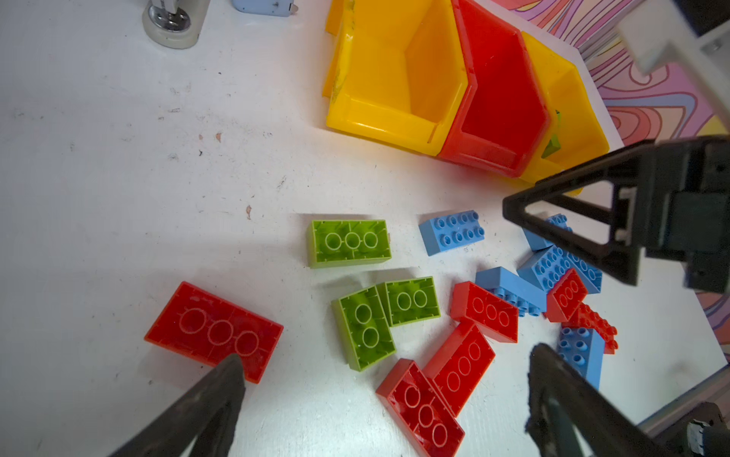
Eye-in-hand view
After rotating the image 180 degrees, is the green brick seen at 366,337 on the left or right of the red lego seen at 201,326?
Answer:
left
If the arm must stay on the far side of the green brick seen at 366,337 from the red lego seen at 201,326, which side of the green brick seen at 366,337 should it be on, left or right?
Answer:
right
